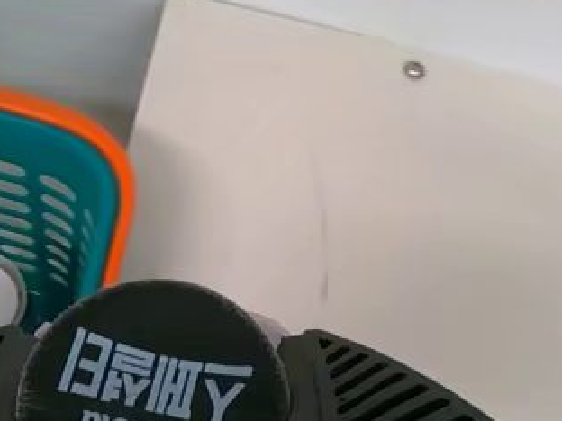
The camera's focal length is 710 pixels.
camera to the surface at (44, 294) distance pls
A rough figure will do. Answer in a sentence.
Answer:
The camera is separated from the surface at (44, 294) by 49 cm.
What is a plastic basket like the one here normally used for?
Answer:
holding or storing things
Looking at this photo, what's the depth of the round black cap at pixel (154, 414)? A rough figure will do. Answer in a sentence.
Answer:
From the look of it, the round black cap at pixel (154, 414) is 10 cm from the camera.
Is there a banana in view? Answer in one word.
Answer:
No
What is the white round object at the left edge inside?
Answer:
the teal basket
